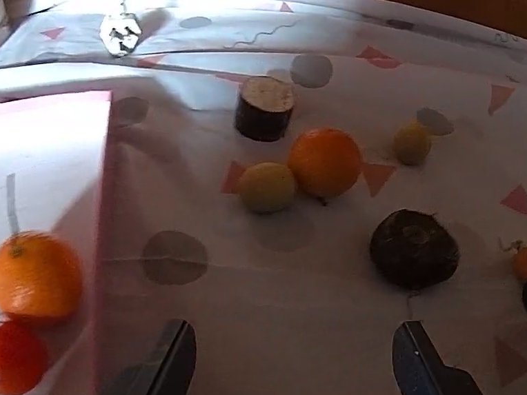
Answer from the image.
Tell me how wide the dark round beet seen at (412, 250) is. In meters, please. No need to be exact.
It's about 0.04 m across.
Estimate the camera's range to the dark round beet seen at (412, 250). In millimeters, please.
It's roughly 192 mm from the lens.
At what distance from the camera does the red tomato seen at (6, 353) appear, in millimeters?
Approximately 120 mm.
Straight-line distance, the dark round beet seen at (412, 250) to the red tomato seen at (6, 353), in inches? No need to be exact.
I get 7 in.
